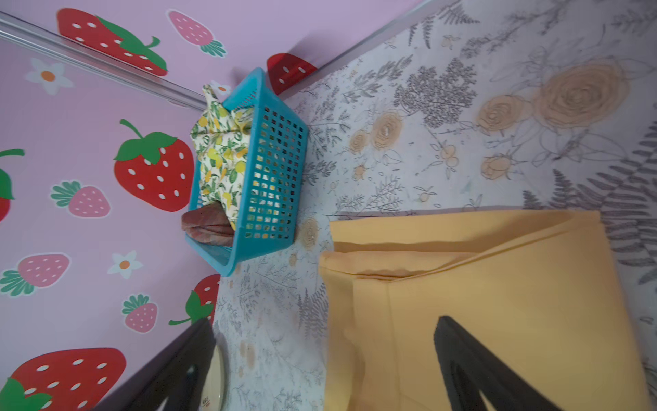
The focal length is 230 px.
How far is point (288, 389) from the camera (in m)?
0.328
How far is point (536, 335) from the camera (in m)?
0.139
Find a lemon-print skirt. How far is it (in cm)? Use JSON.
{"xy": [220, 134], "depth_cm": 43.7}
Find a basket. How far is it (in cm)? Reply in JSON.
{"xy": [279, 132], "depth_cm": 33.4}
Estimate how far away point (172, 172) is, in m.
0.603
